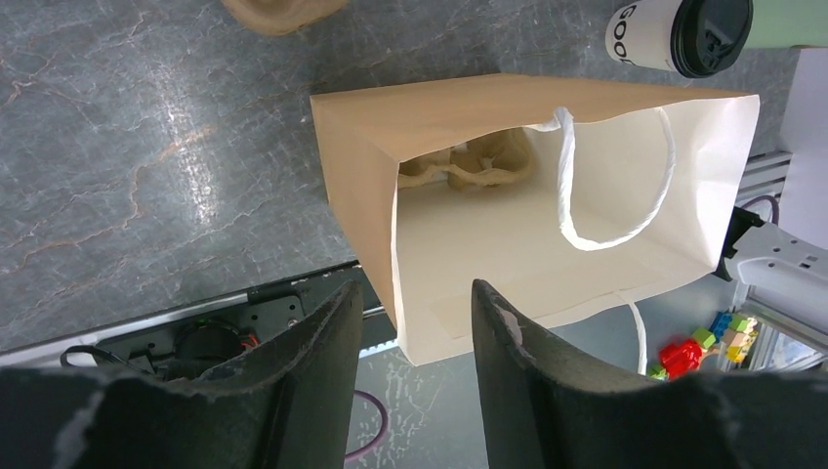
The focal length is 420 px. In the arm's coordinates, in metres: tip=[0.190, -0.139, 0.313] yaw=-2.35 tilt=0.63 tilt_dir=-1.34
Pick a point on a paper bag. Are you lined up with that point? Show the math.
Paper bag: pixel (631, 194)
Going straight down, the gripper lands at: (305, 152)
Gap right in the image ≈ 0.213 m
Gap up in the image ≈ -0.015 m
Image right, in the arm's axes = (cos(yaw), sin(yaw)) = (cos(-2.35), sin(-2.35)) = (-0.703, -0.711)
Image up, in the arm's axes = (-sin(yaw), cos(yaw)) = (0.711, -0.703)
Move = gap right × image right + gap up × image up = 0.213 × (-0.703, -0.711) + (-0.015) × (0.711, -0.703) = (-0.160, -0.141) m
Target = tip + move = (0.190, -0.139) + (-0.160, -0.141) = (0.030, -0.280) m
Length of the move = √((-0.160)² + (-0.141)²) = 0.213 m
Lined up (within 0.02 m)? 0.213 ≥ 0.02, so no
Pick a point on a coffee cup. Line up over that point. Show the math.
Coffee cup: pixel (683, 36)
Going straight down, the gripper lands at: (305, 152)
Gap right in the image ≈ 0.344 m
Gap up in the image ≈ 0.103 m
Image right, in the arm's axes = (cos(yaw), sin(yaw)) = (cos(-2.35), sin(-2.35)) = (-0.703, -0.711)
Image up, in the arm's axes = (-sin(yaw), cos(yaw)) = (0.711, -0.703)
Move = gap right × image right + gap up × image up = 0.344 × (-0.703, -0.711) + 0.103 × (0.711, -0.703) = (-0.169, -0.317) m
Target = tip + move = (0.190, -0.139) + (-0.169, -0.317) = (0.021, -0.456) m
Length of the move = √((-0.169)² + (-0.317)²) = 0.359 m
Lined up to begin with (within 0.02 m)? 0.359 ≥ 0.02, so no
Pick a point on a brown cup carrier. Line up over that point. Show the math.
Brown cup carrier: pixel (495, 161)
Going straight down, the gripper lands at: (305, 152)
Gap right in the image ≈ 0.187 m
Gap up in the image ≈ -0.015 m
Image right, in the arm's axes = (cos(yaw), sin(yaw)) = (cos(-2.35), sin(-2.35)) = (-0.703, -0.711)
Image up, in the arm's axes = (-sin(yaw), cos(yaw)) = (0.711, -0.703)
Move = gap right × image right + gap up × image up = 0.187 × (-0.703, -0.711) + (-0.015) × (0.711, -0.703) = (-0.142, -0.122) m
Target = tip + move = (0.190, -0.139) + (-0.142, -0.122) = (0.048, -0.261) m
Length of the move = √((-0.142)² + (-0.122)²) = 0.187 m
Lined up to begin with (within 0.02 m)? 0.187 ≥ 0.02, so no
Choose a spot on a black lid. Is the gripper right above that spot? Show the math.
Black lid: pixel (711, 24)
Going straight down, the gripper lands at: (305, 152)
Gap right in the image ≈ 0.368 m
Gap up in the image ≈ 0.114 m
Image right, in the arm's axes = (cos(yaw), sin(yaw)) = (cos(-2.35), sin(-2.35)) = (-0.703, -0.711)
Image up, in the arm's axes = (-sin(yaw), cos(yaw)) = (0.711, -0.703)
Move = gap right × image right + gap up × image up = 0.368 × (-0.703, -0.711) + 0.114 × (0.711, -0.703) = (-0.178, -0.342) m
Target = tip + move = (0.190, -0.139) + (-0.178, -0.342) = (0.012, -0.481) m
Length of the move = √((-0.178)² + (-0.342)²) = 0.386 m
Lined up (within 0.02 m)? 0.386 ≥ 0.02, so no
